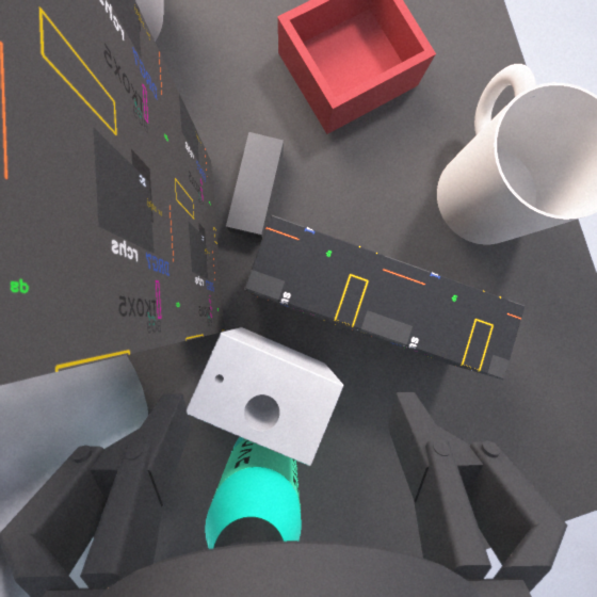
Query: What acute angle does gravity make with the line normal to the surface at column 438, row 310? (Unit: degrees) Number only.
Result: 0
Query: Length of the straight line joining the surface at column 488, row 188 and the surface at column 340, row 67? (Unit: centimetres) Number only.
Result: 14.1
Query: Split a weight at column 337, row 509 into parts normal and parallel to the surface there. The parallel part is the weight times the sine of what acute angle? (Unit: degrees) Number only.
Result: 0
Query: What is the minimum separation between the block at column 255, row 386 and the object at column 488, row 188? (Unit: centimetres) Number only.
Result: 13.5
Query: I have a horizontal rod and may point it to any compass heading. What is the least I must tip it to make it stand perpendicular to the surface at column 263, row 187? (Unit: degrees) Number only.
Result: 90
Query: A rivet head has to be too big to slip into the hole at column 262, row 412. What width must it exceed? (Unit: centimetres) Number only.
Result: 1.7
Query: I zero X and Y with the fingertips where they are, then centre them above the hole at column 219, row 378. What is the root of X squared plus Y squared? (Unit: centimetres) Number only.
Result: 3.4
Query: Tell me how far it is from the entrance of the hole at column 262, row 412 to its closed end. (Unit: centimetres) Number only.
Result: 3.0
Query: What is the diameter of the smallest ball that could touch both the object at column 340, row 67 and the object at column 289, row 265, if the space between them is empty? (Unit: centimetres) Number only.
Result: 8.9
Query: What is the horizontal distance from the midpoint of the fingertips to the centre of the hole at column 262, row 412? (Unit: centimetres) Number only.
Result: 1.5
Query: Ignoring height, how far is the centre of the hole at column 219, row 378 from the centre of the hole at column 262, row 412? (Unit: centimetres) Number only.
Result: 2.6
